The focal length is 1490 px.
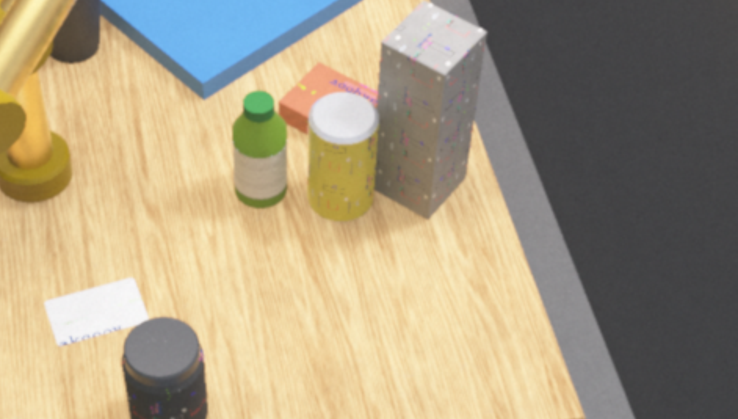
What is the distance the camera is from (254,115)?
4.579 feet

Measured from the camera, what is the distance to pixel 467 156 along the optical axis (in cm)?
148.8

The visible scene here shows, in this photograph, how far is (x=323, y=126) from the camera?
138.9cm

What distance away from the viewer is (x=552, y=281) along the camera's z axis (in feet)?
7.299

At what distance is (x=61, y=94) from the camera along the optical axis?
5.148ft

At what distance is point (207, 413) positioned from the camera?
51.82 inches

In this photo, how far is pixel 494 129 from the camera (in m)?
2.420

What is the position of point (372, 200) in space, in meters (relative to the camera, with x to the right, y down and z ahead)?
(0.003, -0.009, 1.478)

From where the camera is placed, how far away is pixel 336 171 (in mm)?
1412

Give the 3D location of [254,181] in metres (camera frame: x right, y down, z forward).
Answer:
(-0.111, -0.027, 1.450)

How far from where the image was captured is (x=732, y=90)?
1.612 m

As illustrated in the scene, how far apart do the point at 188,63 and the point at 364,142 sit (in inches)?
11.79

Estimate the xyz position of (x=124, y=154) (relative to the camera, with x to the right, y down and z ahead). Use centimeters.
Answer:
(-24.9, -5.6, 151.9)
